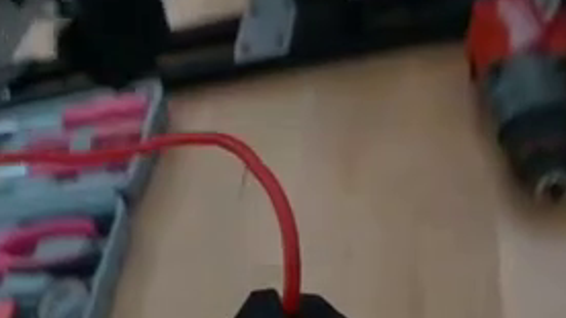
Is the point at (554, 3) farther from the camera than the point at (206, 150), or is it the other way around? The point at (206, 150).
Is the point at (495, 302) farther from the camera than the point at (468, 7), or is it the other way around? The point at (468, 7).
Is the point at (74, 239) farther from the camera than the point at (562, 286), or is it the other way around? The point at (74, 239).
